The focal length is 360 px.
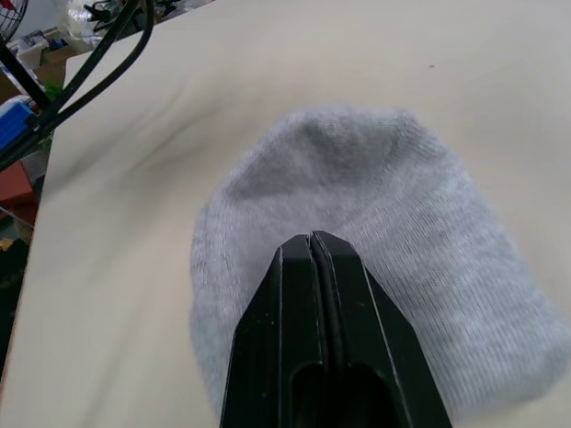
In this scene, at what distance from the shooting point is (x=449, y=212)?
0.091 meters

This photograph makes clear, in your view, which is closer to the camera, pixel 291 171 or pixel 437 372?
pixel 437 372

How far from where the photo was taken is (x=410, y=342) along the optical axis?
2.42 inches

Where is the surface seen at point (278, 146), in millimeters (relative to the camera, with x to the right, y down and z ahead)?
(-2, -21, 110)

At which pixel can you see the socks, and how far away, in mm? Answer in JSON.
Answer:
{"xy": [389, 205], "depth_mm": 103}

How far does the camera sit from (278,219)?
11.1 cm

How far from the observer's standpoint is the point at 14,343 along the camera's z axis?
0.564 ft

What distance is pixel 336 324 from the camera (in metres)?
0.062

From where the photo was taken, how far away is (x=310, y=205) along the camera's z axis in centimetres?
11.3

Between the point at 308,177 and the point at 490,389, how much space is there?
72 millimetres

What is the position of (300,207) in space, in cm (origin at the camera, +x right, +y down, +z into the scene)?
(0.5, -0.2, 11.3)

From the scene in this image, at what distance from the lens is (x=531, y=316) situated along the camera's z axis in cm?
7.3

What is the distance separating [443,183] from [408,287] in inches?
1.23

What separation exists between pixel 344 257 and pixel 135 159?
0.231 meters

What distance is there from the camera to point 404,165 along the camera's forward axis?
106 millimetres

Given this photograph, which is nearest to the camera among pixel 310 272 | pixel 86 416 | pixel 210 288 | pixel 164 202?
pixel 310 272

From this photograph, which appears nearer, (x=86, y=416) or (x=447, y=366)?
(x=447, y=366)

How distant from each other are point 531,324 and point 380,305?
3.3cm
